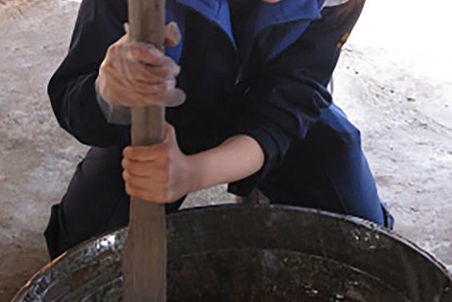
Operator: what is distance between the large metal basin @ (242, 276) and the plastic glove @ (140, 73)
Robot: 569 mm
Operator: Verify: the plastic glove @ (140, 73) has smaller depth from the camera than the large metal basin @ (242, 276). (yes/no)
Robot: yes
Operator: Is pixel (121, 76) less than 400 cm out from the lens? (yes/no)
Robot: yes
